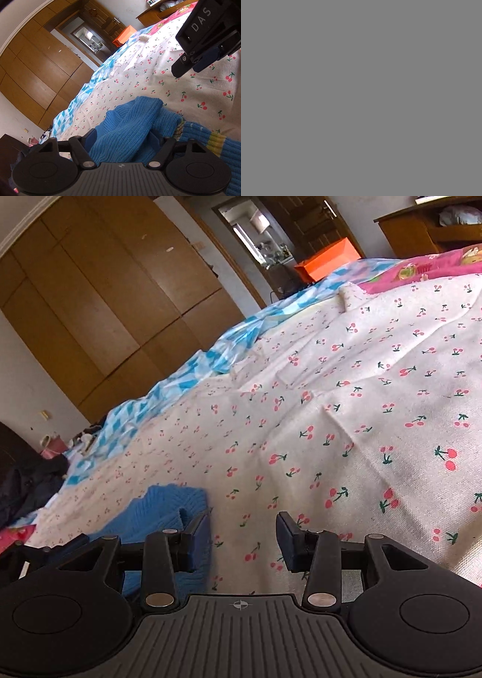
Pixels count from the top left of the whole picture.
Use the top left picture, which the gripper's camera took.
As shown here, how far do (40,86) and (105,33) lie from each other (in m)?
2.082

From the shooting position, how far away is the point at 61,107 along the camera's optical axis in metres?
2.005

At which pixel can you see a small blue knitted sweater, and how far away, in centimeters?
[132,120], 17.8 centimeters

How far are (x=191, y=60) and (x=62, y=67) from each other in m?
2.257

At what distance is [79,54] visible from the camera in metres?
2.196

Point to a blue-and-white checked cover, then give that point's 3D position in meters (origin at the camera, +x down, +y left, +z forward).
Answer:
(84, 93), at (-0.072, 0.230, 0.685)

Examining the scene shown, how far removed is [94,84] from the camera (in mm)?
796

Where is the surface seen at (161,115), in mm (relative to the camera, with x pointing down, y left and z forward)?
(14, -57, 151)

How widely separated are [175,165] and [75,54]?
93.68 inches

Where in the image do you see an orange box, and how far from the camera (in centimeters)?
[125, 35], 101.5 centimeters

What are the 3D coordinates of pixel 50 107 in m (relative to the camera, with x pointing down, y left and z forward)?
(0.047, 1.381, 1.908)

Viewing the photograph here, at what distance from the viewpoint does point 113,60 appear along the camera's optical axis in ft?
2.019

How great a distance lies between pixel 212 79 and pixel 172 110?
0.086 meters

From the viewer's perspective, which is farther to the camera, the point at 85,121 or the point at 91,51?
the point at 91,51

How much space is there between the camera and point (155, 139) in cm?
11.9

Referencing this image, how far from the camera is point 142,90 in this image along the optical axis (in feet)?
0.861

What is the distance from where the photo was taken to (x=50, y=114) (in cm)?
192.7

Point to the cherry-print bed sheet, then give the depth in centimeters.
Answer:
(150,78), 26.6 centimeters

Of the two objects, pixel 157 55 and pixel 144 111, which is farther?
pixel 157 55

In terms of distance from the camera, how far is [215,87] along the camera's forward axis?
0.387 feet

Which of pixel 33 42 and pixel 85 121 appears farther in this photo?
pixel 33 42
